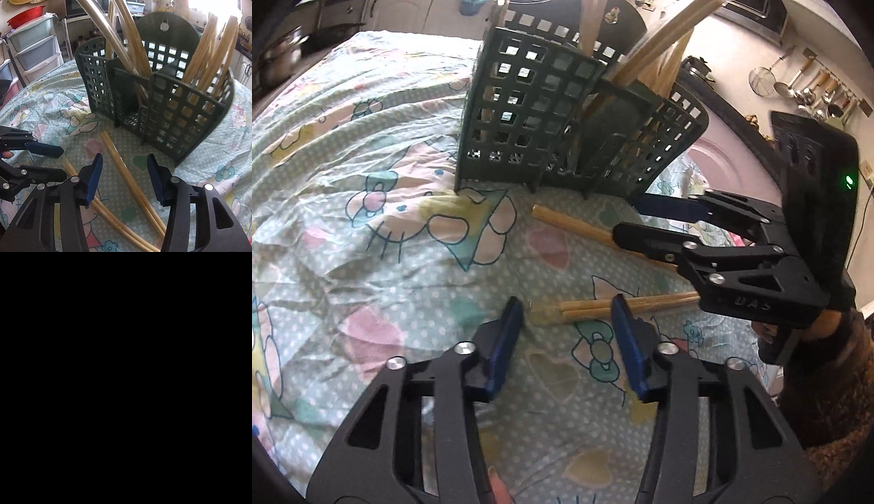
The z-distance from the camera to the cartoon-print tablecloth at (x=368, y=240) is 3.9 inches.
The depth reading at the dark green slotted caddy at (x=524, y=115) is 4.9 inches.
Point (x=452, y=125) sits 7.0 inches from the camera.
